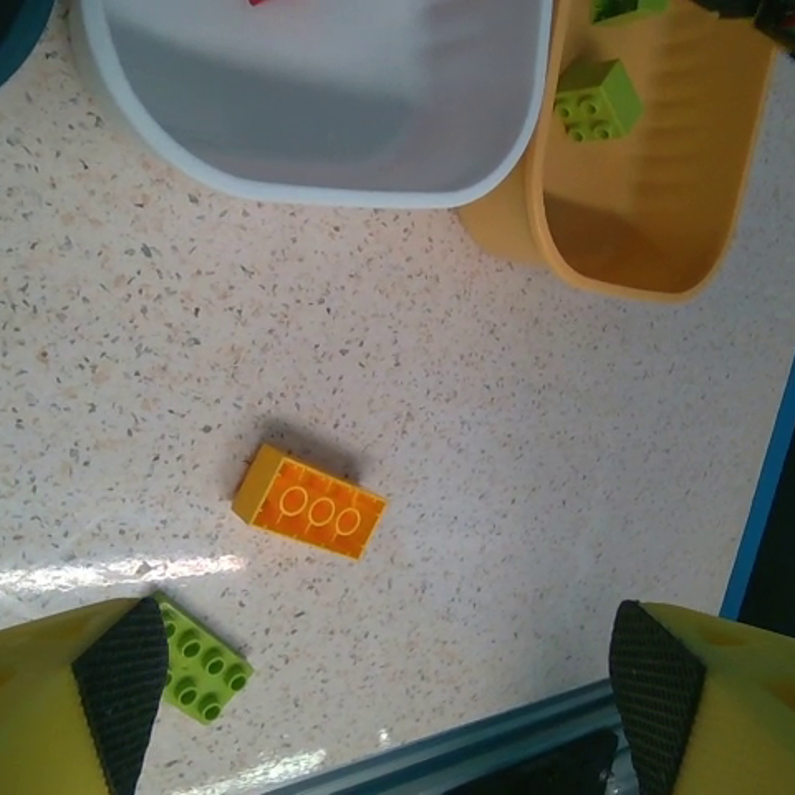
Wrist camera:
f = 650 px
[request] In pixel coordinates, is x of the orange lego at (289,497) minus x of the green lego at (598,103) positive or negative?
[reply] negative
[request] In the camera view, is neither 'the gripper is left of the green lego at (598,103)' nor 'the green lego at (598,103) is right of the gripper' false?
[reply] yes
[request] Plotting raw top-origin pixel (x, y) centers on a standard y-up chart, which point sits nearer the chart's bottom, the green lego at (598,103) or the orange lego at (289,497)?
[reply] the green lego
